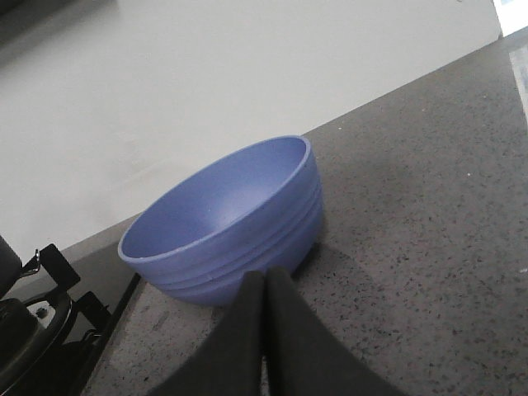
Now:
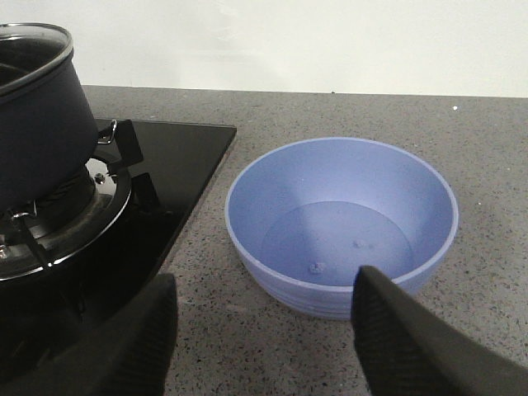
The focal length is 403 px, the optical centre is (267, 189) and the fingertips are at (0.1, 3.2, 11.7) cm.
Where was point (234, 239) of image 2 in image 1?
[135, 260]
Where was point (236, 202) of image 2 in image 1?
[136, 241]
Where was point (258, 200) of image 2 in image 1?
[168, 239]
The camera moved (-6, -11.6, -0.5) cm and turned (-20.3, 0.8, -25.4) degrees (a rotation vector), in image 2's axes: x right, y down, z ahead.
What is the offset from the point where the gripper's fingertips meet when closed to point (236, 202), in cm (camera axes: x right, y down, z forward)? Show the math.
Match in image 1: (136, 241)
Lens distortion: small
Corrected for the turn = (136, 241) rotated by (20.3, -0.8, 25.4) degrees = (146, 34)
Shift in y = 34 - 202 = -168 px
Pixels from centre = 34 - 189 = -155 px
Depth = (focal length × move down - pixels from centre × move ahead) / shift = (403 × (-11.6) - (-155) × (-0.5)) / (-168) = (-4674.8 - 77.5) / (-168) = -4752.3 / (-168) = 28.3 cm
Right of the camera = (x - centre x) × depth / focal length = (236 - 267) × 28.3 / 403 = -2.2 cm
Down from the camera = (y - centre y) × depth / focal length = (202 - 189) × 28.3 / 403 = 0.9 cm
Offset = (right, down, depth) - fingertips = (-2.2, 0.9, 28.3) - (0.1, 3.2, 11.7) = (-2.3, -2.3, 16.6) cm
Between the fingers? no
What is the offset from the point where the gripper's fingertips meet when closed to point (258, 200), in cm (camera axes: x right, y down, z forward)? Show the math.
Match in image 1: (168, 239)
Lens distortion: small
Corrected for the turn = (168, 239) rotated by (20.3, -0.8, 25.4) degrees = (178, 47)
Shift in y = 47 - 200 = -153 px
Pixels from centre = 47 - 189 = -142 px
Depth = (focal length × move down - pixels from centre × move ahead) / shift = (403 × (-11.6) - (-142) × (-0.5)) / (-153) = (-4674.8 - 71) / (-153) = -4745.8 / (-153) = 31.0 cm
Right of the camera = (x - centre x) × depth / focal length = (258 - 267) × 31.0 / 403 = -0.7 cm
Down from the camera = (y - centre y) × depth / focal length = (200 - 189) × 31.0 / 403 = 0.8 cm
Offset = (right, down, depth) - fingertips = (-0.7, 0.8, 31.0) - (0.1, 3.2, 11.7) = (-0.8, -2.4, 19.3) cm
Between the fingers? no
